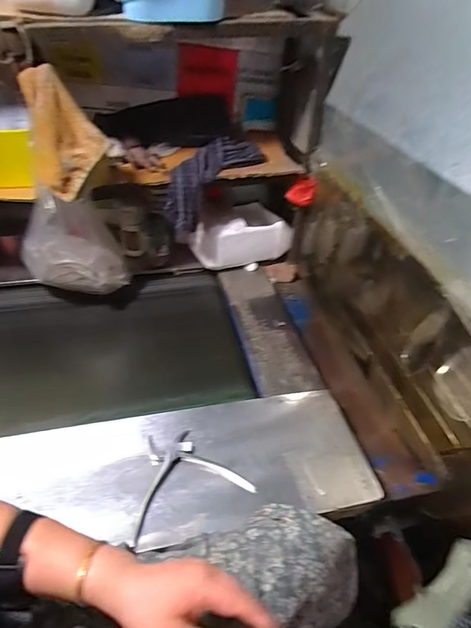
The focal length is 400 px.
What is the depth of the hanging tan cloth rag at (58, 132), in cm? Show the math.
Edges: (46, 63), (70, 201)
Physical size ≈ 25.3 cm
Size in the image = sqrt((70 - 46)^2 + (201 - 63)^2) = 140 px
Distance from the camera = focal length * physical size / size in the image = 400 * 25.3 / 140 = 72.3 cm
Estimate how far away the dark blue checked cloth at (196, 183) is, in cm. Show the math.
Edges: (245, 138), (165, 219)
Physical size ≈ 26.8 cm
Size in the image = sqrt((245 - 165)^2 + (219 - 138)^2) = 114 px
Distance from the camera = focal length * physical size / size in the image = 400 * 26.8 / 114 = 94.0 cm
